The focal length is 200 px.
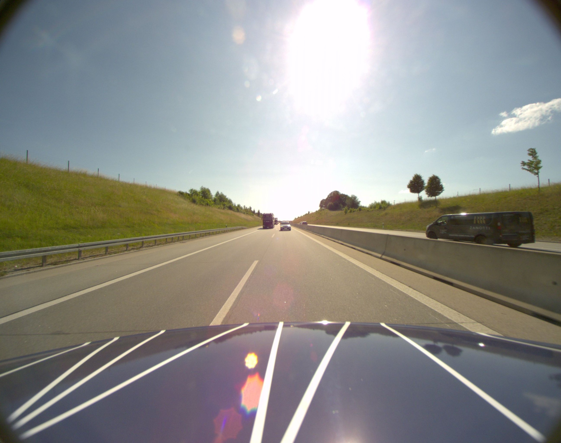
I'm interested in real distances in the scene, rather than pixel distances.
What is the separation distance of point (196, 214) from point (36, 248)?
25790 millimetres

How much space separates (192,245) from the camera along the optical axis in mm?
15041

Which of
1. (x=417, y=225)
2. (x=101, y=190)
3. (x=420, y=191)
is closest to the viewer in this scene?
(x=101, y=190)

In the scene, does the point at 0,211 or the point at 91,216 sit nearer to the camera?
the point at 0,211

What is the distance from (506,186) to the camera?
89.3 ft

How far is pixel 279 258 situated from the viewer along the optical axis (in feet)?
29.5

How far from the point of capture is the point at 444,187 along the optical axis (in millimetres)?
32221

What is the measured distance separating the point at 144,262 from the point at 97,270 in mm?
1584

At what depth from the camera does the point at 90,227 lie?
42.8ft

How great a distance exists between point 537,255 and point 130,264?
17723 mm

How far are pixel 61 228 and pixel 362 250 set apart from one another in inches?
657

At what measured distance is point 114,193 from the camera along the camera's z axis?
21487 mm

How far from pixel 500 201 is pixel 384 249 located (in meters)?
27.5

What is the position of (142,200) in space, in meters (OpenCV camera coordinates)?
(-18.62, -3.09, 26.38)

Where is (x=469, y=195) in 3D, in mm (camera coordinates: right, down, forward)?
(28862, -4278, 30275)

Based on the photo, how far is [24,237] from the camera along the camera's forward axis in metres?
9.24

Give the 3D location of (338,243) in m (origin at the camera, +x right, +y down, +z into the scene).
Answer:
(3.95, 1.35, 13.71)

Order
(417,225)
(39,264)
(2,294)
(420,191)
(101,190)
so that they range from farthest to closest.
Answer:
(420,191)
(417,225)
(101,190)
(39,264)
(2,294)

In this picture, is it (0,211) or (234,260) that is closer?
(234,260)

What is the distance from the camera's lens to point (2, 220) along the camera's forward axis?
368 inches

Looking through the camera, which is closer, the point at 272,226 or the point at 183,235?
the point at 183,235

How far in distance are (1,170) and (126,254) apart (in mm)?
12808

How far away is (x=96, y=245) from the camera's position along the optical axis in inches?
375
